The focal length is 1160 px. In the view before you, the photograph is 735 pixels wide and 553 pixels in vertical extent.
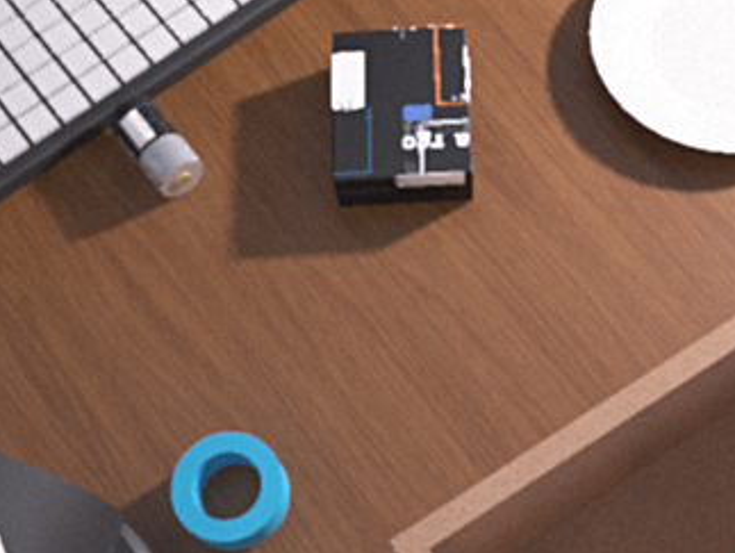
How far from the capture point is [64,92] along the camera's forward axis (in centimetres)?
62.3

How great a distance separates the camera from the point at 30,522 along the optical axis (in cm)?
39.5

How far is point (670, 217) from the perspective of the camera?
1.899 feet

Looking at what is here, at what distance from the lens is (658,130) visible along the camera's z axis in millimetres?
583

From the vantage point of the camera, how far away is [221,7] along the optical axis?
0.637 meters

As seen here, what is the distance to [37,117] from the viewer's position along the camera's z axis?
618 mm

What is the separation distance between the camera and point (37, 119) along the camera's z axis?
61.7cm

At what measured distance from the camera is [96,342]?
0.578 m

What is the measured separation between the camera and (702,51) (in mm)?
613
